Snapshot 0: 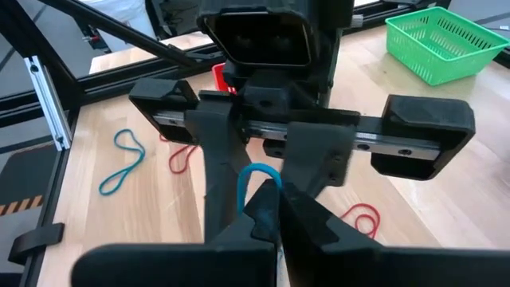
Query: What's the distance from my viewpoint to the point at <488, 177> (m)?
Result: 0.30
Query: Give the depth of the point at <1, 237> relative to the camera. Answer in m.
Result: 0.32
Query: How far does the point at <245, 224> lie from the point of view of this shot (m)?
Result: 0.07
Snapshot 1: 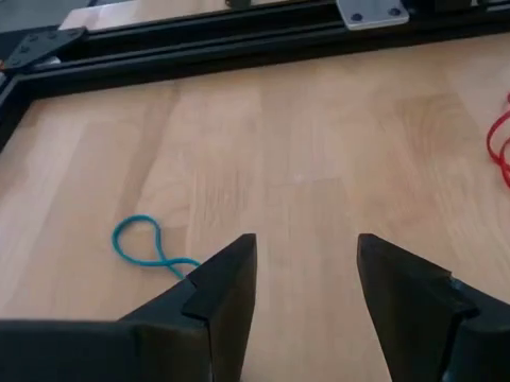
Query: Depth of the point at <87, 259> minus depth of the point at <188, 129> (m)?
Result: -0.06
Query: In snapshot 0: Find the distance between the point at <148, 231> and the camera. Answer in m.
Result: 0.31
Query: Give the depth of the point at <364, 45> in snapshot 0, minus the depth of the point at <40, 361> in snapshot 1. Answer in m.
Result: 0.48
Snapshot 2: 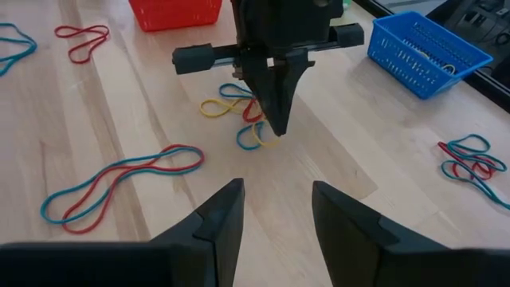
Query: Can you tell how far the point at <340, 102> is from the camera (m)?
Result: 0.37
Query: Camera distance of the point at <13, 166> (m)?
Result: 0.25
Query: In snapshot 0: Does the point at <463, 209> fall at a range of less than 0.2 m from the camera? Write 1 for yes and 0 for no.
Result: 0
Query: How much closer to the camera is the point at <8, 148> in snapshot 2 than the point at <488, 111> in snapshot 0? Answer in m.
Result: 0.11
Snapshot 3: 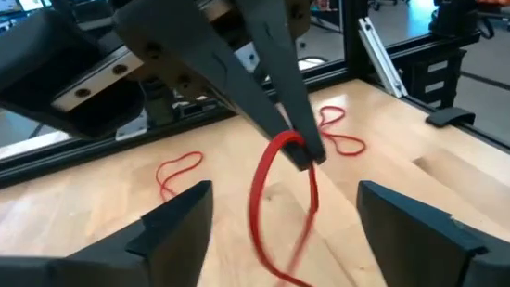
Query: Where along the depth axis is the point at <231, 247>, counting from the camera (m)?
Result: 0.29
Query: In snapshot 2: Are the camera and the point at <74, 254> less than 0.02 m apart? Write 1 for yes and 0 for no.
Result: 0
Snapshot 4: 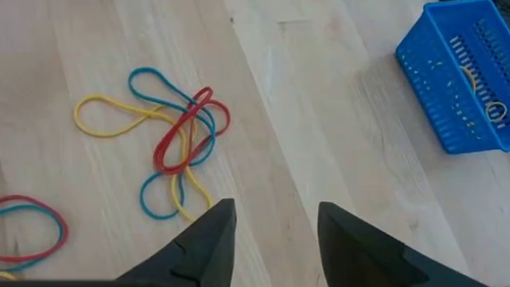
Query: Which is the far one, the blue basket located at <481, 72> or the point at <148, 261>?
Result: blue basket located at <481, 72>
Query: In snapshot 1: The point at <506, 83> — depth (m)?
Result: 0.23
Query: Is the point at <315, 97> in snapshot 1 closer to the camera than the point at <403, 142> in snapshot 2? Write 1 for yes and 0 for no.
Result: 1
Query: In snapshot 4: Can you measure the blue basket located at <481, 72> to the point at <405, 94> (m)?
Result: 0.11
